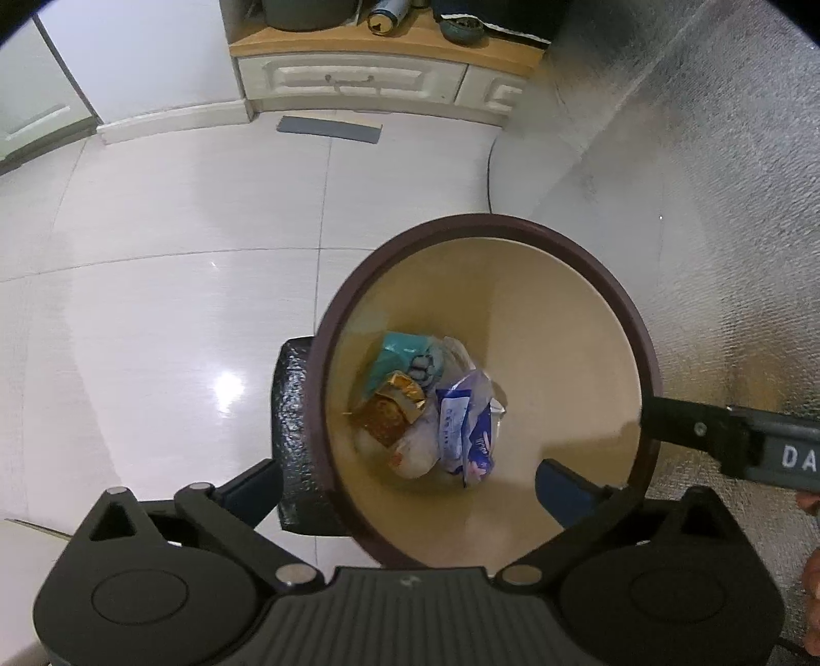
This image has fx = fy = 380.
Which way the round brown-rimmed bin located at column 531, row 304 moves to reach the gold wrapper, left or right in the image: left.
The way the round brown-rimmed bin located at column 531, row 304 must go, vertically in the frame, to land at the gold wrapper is down.
